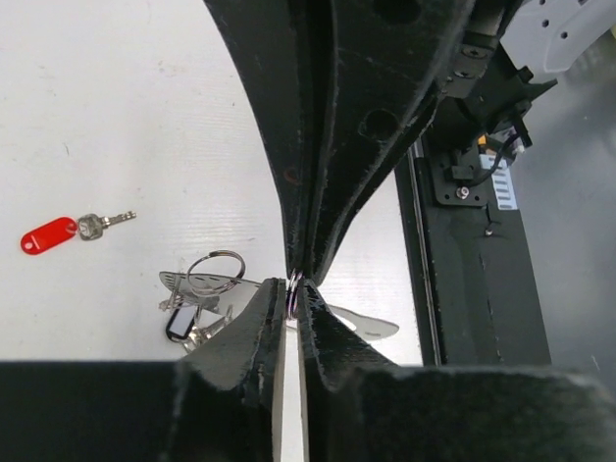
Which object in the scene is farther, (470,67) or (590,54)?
(590,54)

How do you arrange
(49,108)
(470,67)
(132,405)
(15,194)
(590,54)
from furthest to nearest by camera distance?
(590,54) > (49,108) > (15,194) > (470,67) > (132,405)

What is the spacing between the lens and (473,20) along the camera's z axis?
0.105 metres

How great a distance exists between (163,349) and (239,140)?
22.6cm

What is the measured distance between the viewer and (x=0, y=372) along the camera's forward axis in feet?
0.108

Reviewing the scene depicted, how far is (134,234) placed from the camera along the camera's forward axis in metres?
0.399

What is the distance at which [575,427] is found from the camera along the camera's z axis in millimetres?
31

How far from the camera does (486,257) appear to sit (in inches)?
19.22

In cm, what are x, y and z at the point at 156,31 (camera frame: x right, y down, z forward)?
(-17.0, -22.3, 47.2)

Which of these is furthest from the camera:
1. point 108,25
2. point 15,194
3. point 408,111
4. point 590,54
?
point 590,54

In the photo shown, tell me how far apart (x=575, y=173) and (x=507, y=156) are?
0.349ft

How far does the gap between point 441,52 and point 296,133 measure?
0.145 ft

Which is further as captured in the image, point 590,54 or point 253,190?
point 590,54

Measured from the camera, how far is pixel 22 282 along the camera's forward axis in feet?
1.186

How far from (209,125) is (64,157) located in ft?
0.478

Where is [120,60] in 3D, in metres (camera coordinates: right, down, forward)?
(-0.201, -0.183, 0.449)

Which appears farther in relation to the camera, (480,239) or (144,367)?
(480,239)

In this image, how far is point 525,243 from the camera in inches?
20.01

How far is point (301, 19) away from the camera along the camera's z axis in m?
0.084

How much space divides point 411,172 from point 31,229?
0.401 meters

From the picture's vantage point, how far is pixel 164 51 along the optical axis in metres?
0.467

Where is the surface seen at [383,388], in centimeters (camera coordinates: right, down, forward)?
(0.6, 1.2, 3.3)

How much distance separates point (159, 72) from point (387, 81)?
43.4 cm
